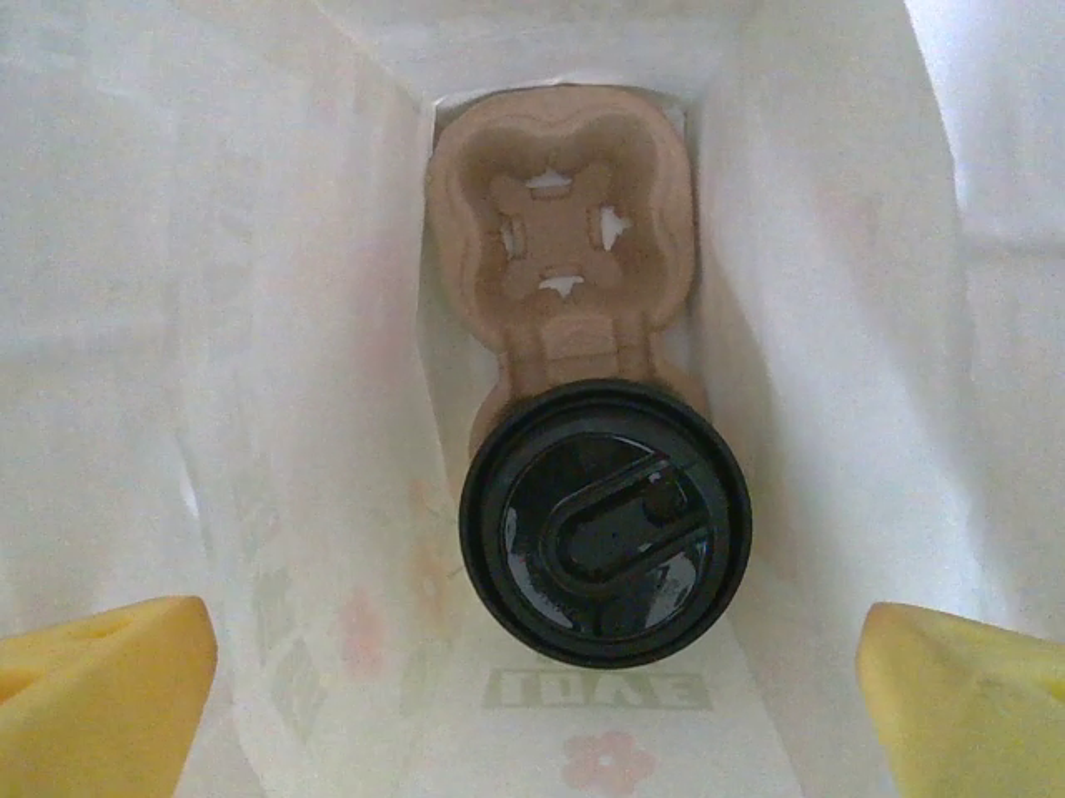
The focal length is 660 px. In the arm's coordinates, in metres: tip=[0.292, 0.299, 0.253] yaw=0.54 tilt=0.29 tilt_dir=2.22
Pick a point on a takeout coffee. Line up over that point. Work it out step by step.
Takeout coffee: pixel (604, 537)
Going straight down, the gripper lands at: (548, 456)
Gap right in the image ≈ 0.016 m
Gap up in the image ≈ -0.022 m
Image right, in the arm's axes = (cos(yaw), sin(yaw)) = (cos(0.54), sin(0.54)) = (0.858, 0.514)
Image up, in the arm's axes = (-sin(yaw), cos(yaw)) = (-0.514, 0.858)
Move = gap right × image right + gap up × image up = 0.016 × (0.858, 0.514) + (-0.022) × (-0.514, 0.858) = (0.025, -0.011) m
Goal = tip + move = (0.292, 0.299) + (0.025, -0.011) = (0.317, 0.288) m
Length of the move = √(0.025² + (-0.011)²) = 0.027 m
Lined up before the move (within 0.02 m)? 0.027 ≥ 0.02, so no
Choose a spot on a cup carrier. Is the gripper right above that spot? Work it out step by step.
Cup carrier: pixel (558, 216)
Going straight down, the gripper lands at: (548, 456)
Gap right in the image ≈ 0.002 m
Gap up in the image ≈ 0.081 m
Image right, in the arm's axes = (cos(yaw), sin(yaw)) = (cos(0.54), sin(0.54)) = (0.858, 0.514)
Image up, in the arm's axes = (-sin(yaw), cos(yaw)) = (-0.514, 0.858)
Move = gap right × image right + gap up × image up = 0.002 × (0.858, 0.514) + 0.081 × (-0.514, 0.858) = (-0.040, 0.071) m
Goal = tip + move = (0.292, 0.299) + (-0.040, 0.071) = (0.252, 0.370) m
Length of the move = √((-0.040)² + 0.071²) = 0.081 m
Lined up (within 0.02 m)? 0.081 ≥ 0.02, so no
